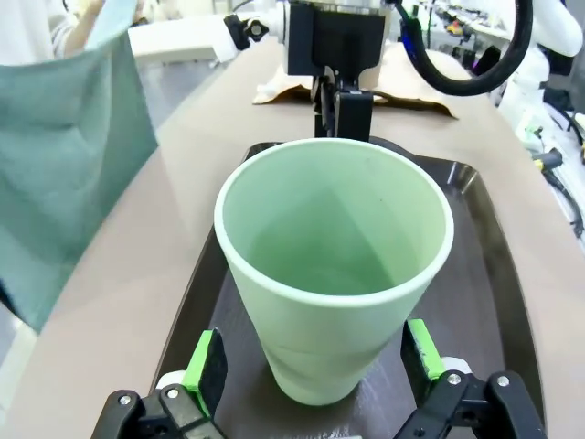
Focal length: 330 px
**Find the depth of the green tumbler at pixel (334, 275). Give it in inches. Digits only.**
8

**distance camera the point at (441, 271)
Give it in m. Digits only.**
0.29

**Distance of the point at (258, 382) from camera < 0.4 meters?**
Yes

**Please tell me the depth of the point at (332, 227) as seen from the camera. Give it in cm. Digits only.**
18

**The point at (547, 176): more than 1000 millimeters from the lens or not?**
No

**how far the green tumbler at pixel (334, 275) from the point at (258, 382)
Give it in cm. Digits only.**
10

